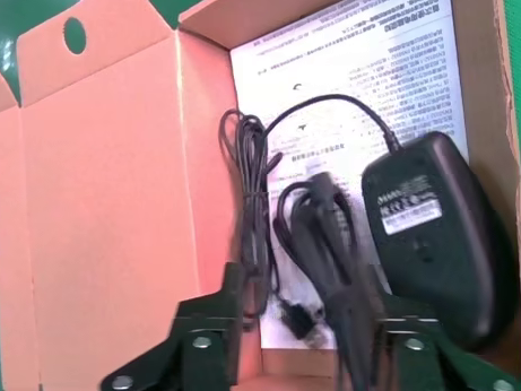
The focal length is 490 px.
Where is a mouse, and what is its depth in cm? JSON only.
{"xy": [436, 235], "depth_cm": 22.1}
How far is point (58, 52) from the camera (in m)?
0.368
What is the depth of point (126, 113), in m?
0.330
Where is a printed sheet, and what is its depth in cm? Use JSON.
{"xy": [357, 61], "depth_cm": 27.4}
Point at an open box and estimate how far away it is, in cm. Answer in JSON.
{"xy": [96, 209], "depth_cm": 35.3}
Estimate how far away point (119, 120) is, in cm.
33.4
